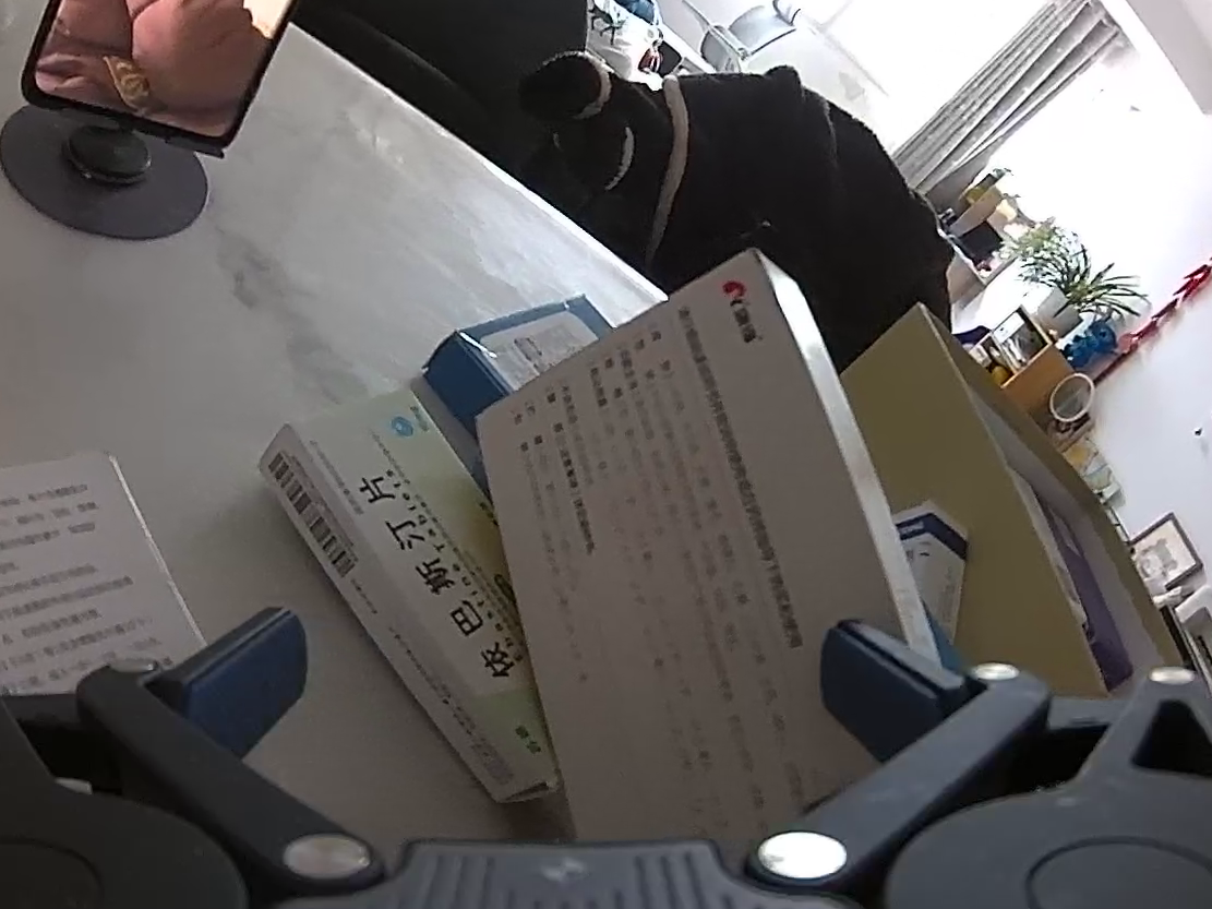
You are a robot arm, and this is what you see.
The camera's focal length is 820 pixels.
* **length (the cardboard box @ 373,487):** 10.8 cm.
* **depth reading for the round black stand @ 112,181:** 24.3 cm.
* **d(the white carton @ 688,501, the round black stand @ 112,181):** 22.1 cm.
* **the cardboard box @ 373,487 distance from viewpoint:** 20.9 cm.
* **the white carton @ 688,501 observed depth:** 18.4 cm.
